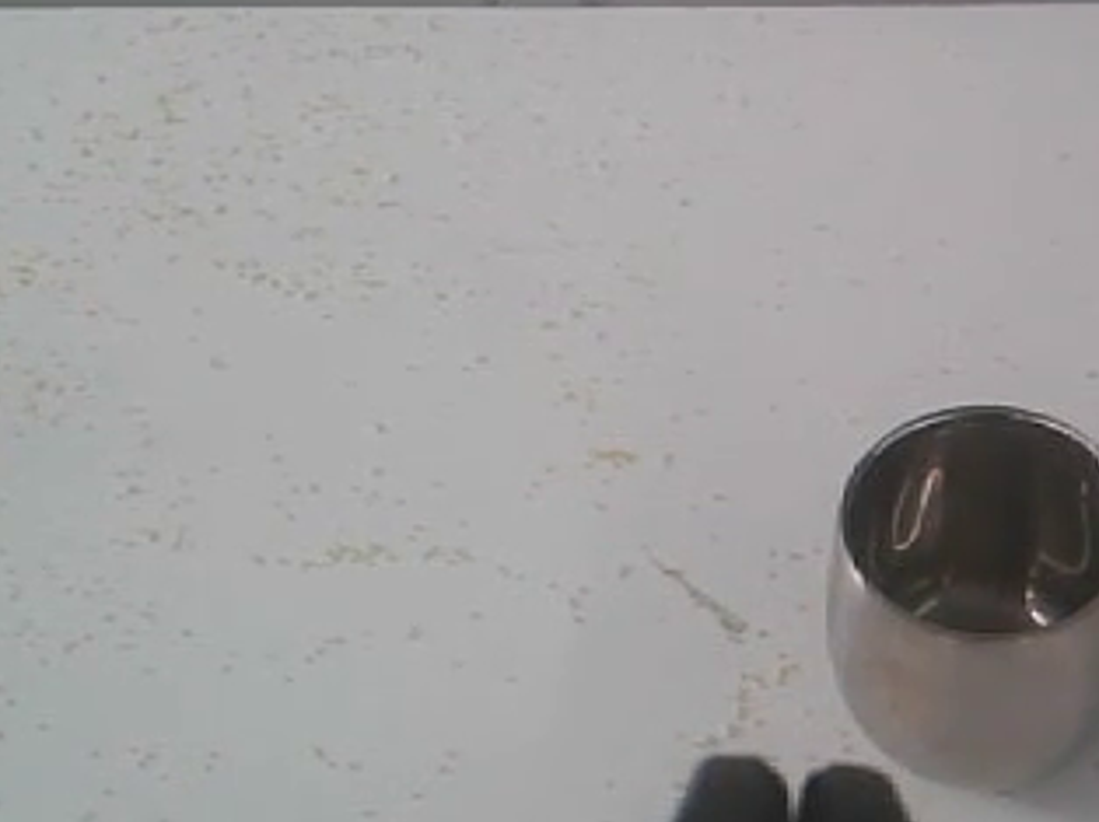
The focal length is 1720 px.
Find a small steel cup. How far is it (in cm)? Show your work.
Pixel: (988, 522)
Opposite edges: (983, 407), (983, 785)
Apparent span = 785 - 407 = 378 px
Physical span ~ 9.1 cm
Depth = focal length * physical span / apparent span = 1720 * 9.1 / 378 = 41.4 cm
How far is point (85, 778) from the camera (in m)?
0.450
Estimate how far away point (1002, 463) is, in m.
0.424
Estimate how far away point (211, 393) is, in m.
0.540
